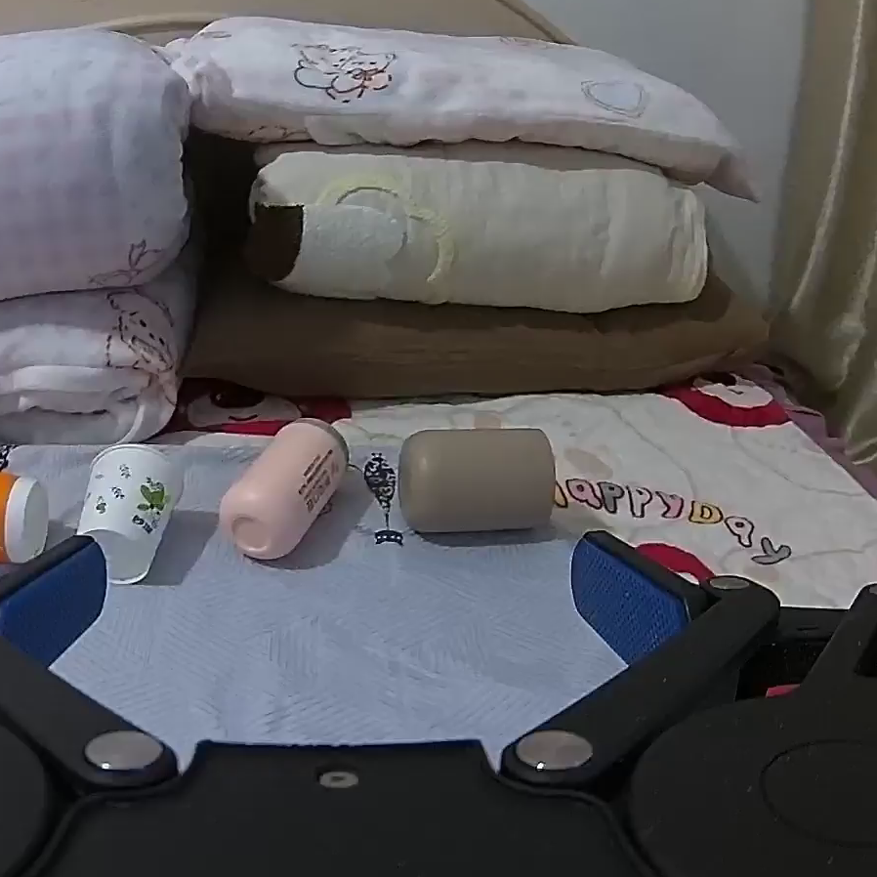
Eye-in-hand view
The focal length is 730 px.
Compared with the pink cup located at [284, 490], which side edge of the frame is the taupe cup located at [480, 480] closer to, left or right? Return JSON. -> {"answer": "right"}
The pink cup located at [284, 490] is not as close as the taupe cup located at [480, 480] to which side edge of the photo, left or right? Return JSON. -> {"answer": "right"}
